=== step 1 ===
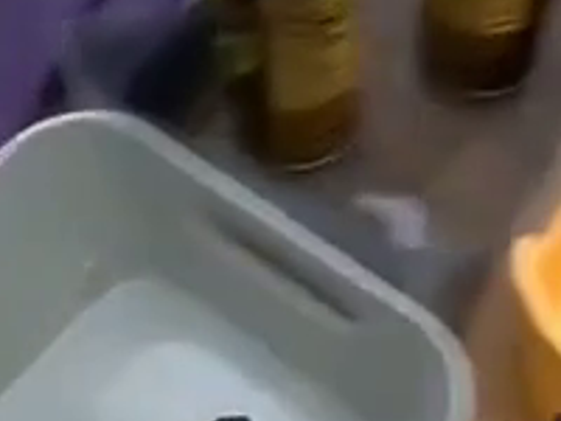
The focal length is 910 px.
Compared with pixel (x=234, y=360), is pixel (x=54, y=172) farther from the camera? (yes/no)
No
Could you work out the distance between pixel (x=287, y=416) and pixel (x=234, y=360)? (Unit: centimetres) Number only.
2.6
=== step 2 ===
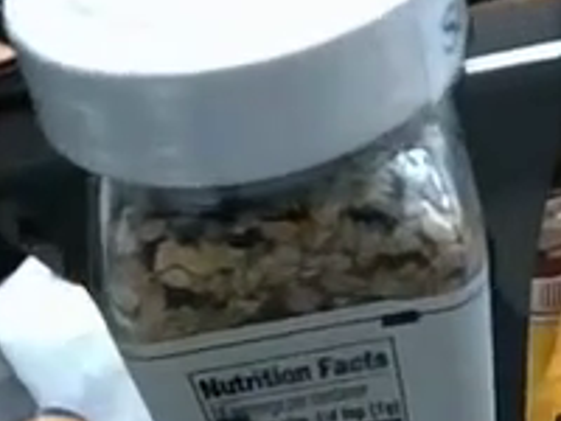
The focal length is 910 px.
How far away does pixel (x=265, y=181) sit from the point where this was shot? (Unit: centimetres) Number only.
9.5
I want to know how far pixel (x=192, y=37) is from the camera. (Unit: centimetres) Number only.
9.0
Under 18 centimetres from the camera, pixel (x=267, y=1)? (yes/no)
Yes
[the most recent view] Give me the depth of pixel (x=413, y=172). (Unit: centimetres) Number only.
10.0
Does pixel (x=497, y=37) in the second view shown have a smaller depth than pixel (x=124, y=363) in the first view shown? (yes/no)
Yes
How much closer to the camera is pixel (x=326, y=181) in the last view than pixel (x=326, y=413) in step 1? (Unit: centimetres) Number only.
18.9
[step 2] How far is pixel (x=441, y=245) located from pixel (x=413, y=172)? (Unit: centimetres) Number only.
0.9
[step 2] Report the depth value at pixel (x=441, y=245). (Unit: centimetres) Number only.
10.0
